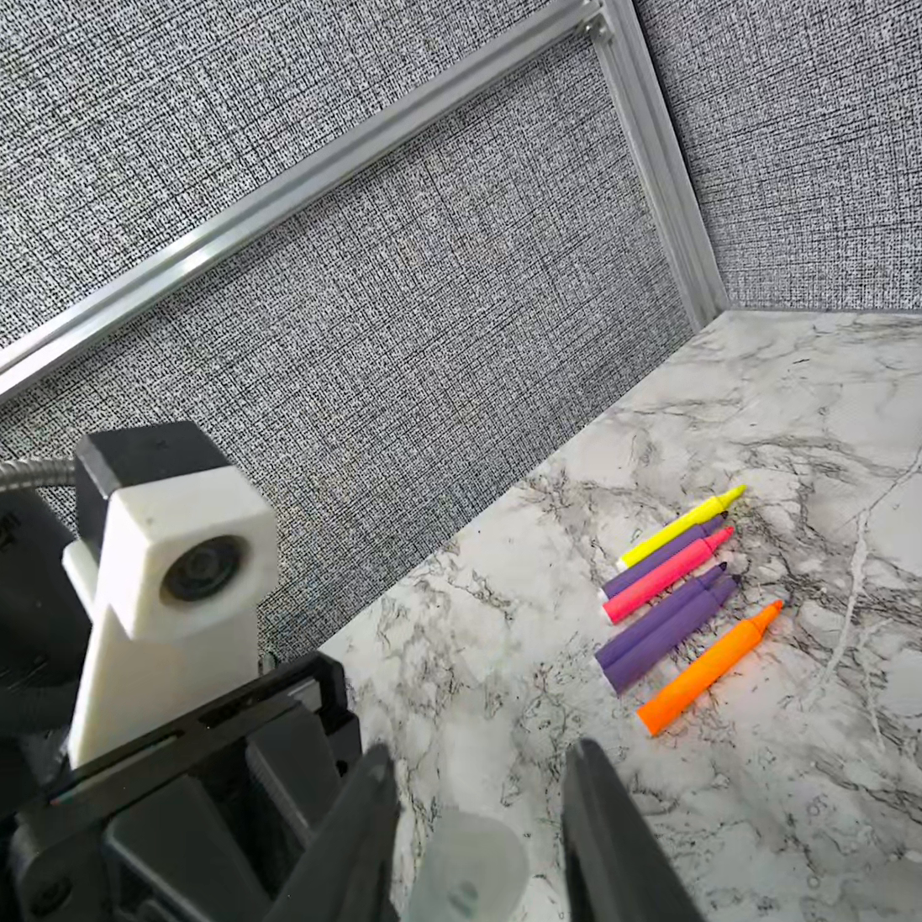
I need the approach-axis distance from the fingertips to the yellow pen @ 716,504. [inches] 13.3 inches forward.
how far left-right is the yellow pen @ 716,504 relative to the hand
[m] 0.186 meters right or so.
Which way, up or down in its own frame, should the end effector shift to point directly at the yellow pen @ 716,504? Go down.
